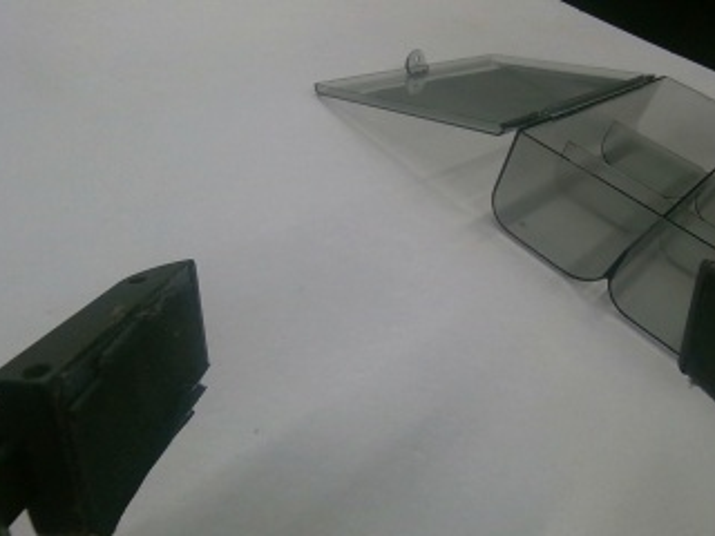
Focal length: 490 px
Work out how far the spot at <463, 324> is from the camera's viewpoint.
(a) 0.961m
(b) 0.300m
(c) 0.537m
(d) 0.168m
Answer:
(d) 0.168m
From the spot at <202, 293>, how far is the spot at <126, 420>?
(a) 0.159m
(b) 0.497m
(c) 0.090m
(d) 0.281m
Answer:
(c) 0.090m
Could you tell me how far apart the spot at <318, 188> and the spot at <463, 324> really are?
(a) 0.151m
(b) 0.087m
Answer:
(b) 0.087m
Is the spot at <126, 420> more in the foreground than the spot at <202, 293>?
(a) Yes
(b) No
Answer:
(a) Yes
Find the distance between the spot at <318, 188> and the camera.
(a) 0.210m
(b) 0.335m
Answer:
(a) 0.210m
